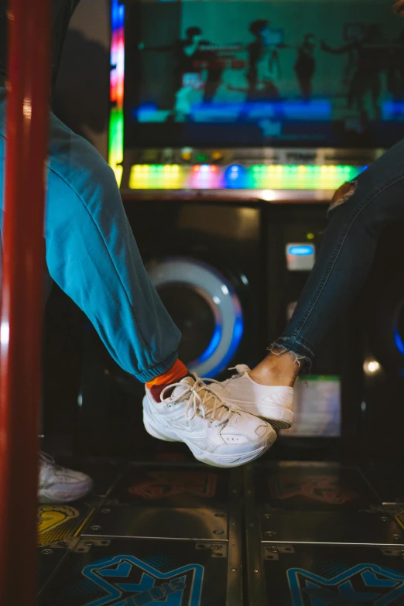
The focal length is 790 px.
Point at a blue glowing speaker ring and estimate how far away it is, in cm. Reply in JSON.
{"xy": [214, 301], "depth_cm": 213.8}
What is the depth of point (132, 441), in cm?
210.6
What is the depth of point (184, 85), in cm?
245.5
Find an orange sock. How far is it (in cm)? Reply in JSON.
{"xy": [167, 379], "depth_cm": 153.8}
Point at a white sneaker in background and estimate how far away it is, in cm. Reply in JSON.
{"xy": [207, 425], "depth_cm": 153.6}
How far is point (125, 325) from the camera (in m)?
1.456
